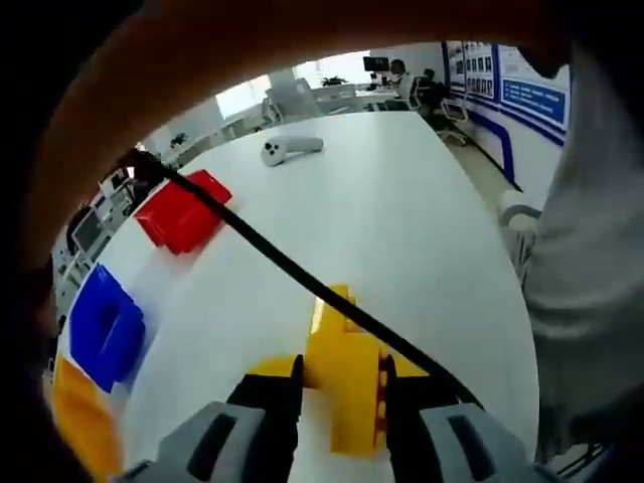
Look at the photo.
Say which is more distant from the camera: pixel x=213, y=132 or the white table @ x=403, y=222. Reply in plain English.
Pixel x=213, y=132, it's more distant.

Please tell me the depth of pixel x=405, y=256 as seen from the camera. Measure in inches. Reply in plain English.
It's about 7.0 in away.

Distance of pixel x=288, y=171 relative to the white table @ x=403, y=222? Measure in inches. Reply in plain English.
I get 9.8 in.

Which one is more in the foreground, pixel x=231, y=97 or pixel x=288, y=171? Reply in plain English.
Pixel x=288, y=171.

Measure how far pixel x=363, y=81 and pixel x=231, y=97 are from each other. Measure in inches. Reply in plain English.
approx 115.8 in

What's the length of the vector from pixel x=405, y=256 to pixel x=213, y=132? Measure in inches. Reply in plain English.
I'd say 171.8 in.

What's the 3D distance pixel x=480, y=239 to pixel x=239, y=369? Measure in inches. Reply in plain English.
9.4 in

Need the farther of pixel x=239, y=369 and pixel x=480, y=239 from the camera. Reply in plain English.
Pixel x=480, y=239, by depth.

